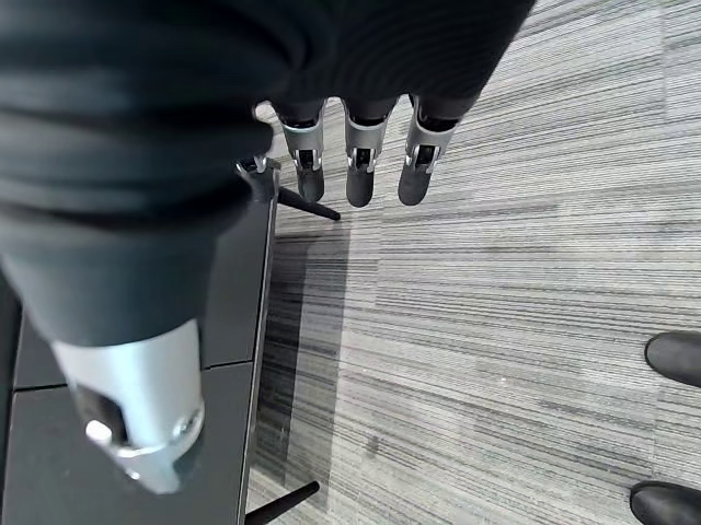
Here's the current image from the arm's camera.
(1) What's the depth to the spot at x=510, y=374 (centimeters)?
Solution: From the viewpoint of this photo, the spot at x=510, y=374 is 56.8cm away.
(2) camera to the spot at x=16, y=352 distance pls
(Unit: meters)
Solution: In camera coordinates, the spot at x=16, y=352 has a depth of 0.373m.
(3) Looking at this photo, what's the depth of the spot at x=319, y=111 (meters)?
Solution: From the viewpoint of this photo, the spot at x=319, y=111 is 0.130m away.
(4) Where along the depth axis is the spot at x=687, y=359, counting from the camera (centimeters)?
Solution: The spot at x=687, y=359 appears at a camera distance of 42.4cm.
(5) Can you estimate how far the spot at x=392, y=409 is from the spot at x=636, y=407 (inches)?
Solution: The 3D distance between the spot at x=636, y=407 and the spot at x=392, y=409 comes to 15.0in.
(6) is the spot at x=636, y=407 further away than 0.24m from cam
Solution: yes
